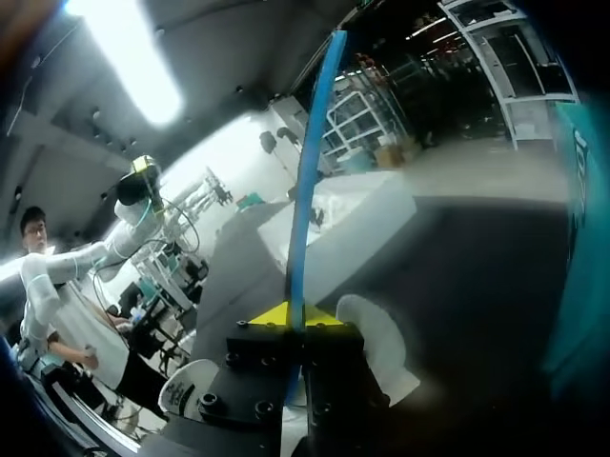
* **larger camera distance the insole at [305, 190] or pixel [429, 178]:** Pixel [429, 178].
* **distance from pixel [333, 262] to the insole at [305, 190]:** 0.26 m.
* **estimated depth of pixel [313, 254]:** 0.31 m.
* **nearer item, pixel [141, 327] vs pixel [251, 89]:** Pixel [141, 327].
